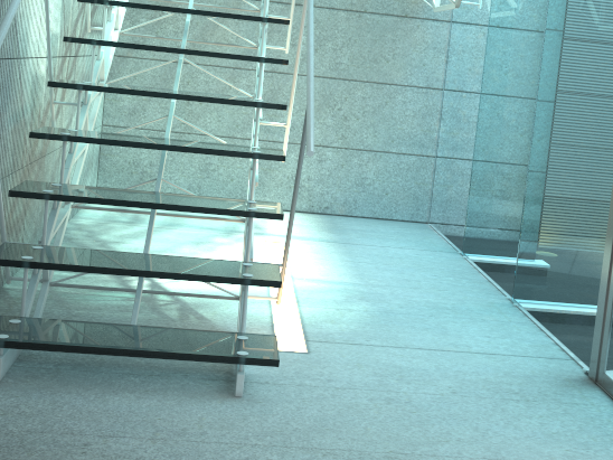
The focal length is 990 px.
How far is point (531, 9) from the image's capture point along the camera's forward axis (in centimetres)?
411

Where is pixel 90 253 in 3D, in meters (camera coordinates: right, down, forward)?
(-0.64, 0.07, 3.01)

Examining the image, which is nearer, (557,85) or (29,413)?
(29,413)

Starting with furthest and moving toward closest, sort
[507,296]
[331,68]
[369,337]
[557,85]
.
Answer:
[331,68] → [507,296] → [557,85] → [369,337]

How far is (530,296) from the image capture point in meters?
3.87

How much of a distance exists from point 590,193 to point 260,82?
4.24 ft

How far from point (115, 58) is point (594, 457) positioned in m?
3.95

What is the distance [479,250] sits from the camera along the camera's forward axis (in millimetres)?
4698

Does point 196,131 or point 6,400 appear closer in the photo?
point 6,400

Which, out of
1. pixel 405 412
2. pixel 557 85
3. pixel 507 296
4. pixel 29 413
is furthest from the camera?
pixel 507 296

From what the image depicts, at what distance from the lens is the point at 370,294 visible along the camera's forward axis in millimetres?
4003

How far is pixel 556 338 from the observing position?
3.54m

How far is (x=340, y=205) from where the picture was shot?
590 centimetres

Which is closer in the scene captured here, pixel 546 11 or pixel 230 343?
pixel 230 343

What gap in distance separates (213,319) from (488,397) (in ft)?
3.32

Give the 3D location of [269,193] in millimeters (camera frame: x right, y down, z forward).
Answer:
(-220, -219, 5859)

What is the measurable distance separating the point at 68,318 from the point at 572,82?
1936 mm

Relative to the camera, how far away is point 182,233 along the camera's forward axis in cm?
490

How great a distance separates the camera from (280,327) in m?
3.41

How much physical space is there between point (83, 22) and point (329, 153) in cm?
174

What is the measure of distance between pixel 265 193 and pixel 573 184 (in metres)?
2.67

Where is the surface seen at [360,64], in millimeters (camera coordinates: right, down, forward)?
(318, -971, 5758)

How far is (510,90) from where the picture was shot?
14.3ft
